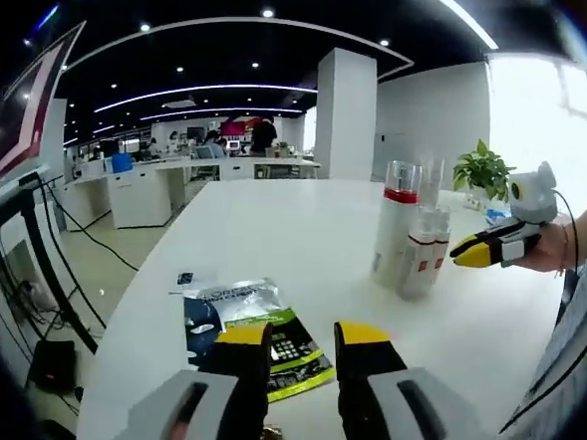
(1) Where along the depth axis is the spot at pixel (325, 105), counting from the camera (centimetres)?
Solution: about 258.8 cm
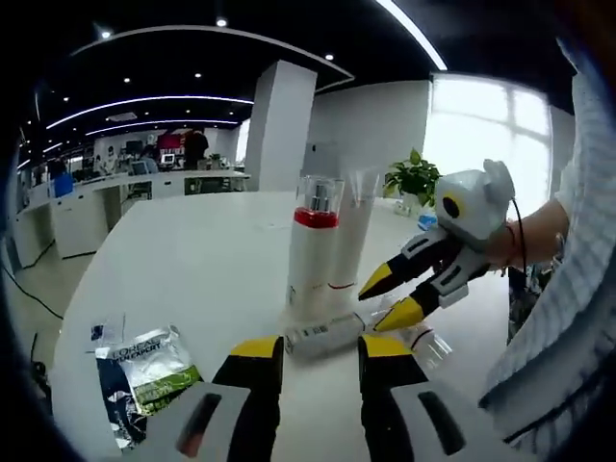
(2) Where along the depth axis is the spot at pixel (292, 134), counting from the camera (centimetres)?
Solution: about 239.9 cm
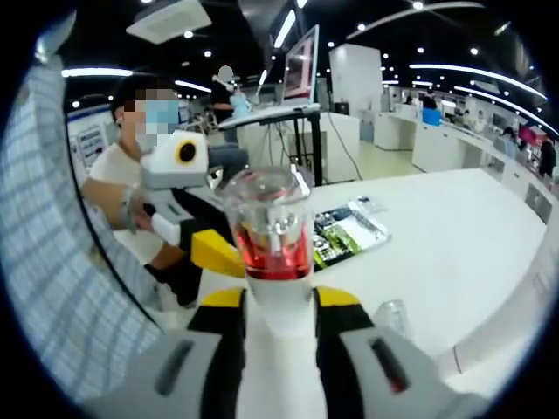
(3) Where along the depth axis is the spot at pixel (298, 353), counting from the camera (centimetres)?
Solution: about 14.1 cm
